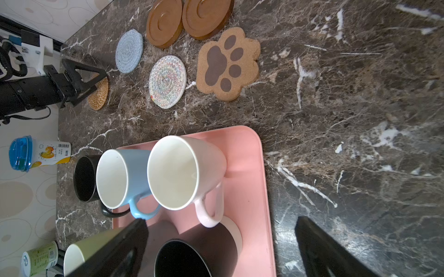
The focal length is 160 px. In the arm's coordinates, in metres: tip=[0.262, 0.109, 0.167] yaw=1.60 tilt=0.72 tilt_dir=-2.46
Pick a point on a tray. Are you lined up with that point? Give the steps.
Tray: at (250, 192)
Going straight down, the gripper lands at: (269, 182)
Gap right in the picture ≈ -0.029 m
Gap up in the picture ≈ -0.016 m
Picture right, in the arm's axes = (cos(yaw), sin(yaw)) = (cos(1.60), sin(1.60)) = (-0.029, 1.000)
Picture up, in the arm's axes = (-sin(yaw), cos(yaw)) = (-1.000, -0.029)
Move = gap right × picture right + gap up × picture up = -0.029 × (-0.029, 1.000) + (-0.016) × (-1.000, -0.029) = (0.017, -0.029) m
New position = tip + move = (0.262, 0.109) + (0.017, -0.029) = (0.279, 0.080) m
Distance to move = √(0.017² + (-0.029)²) = 0.034 m
Lined up (within 0.02 m)? 0.034 ≥ 0.02, so no
